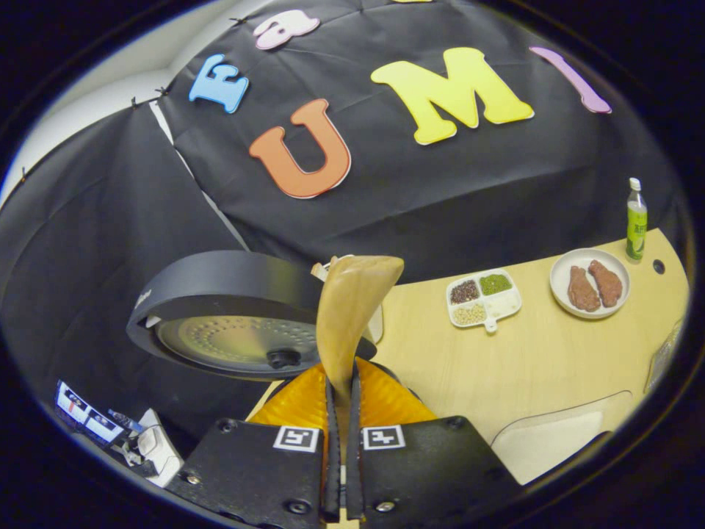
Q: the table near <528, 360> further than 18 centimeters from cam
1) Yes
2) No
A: 1
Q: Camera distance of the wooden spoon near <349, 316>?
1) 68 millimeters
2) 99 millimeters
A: 2
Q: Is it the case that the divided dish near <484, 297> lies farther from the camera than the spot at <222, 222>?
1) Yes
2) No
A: 2
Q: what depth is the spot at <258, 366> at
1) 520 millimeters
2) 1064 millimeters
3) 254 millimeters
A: 3
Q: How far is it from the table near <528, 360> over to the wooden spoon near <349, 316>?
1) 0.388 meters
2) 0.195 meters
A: 1
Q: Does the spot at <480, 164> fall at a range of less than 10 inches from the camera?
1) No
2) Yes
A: 1
